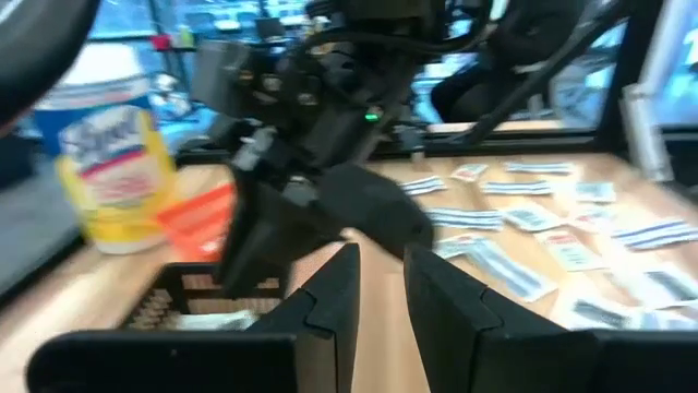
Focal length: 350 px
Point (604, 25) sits 49.5 cm from the camera.
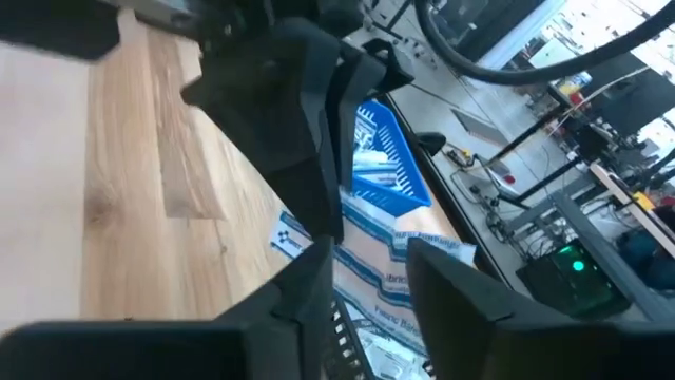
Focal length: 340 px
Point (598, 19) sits 396.3 cm from the camera.
